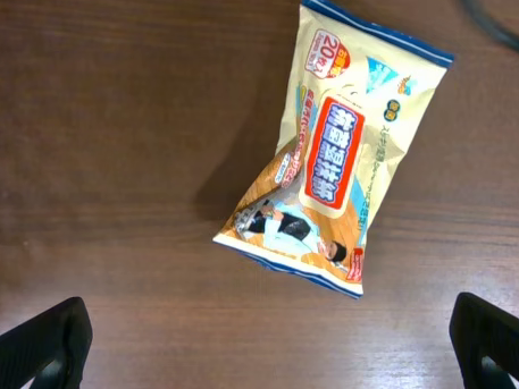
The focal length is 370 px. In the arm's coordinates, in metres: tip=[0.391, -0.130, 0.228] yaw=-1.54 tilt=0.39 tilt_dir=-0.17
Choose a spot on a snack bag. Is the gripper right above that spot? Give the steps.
Snack bag: at (367, 73)
Going straight down, the gripper lands at: (253, 210)
Error right in the image ≈ 0.093 m
Error up in the image ≈ 0.112 m
Image right, in the arm's axes = (cos(yaw), sin(yaw)) = (cos(-1.54), sin(-1.54)) = (0.031, -1.000)
Image up, in the arm's axes = (-sin(yaw), cos(yaw)) = (1.000, 0.031)
Move = error right · image right + error up · image up = 0.093 · (0.031, -1.000) + 0.112 · (1.000, 0.031) = (0.115, -0.090) m
Goal = tip + move = (0.391, -0.130) + (0.115, -0.090) = (0.506, -0.220) m
Length of the move = √(0.115² + (-0.090)²) = 0.146 m
Lined up (within 0.02 m)? 0.146 ≥ 0.02, so no
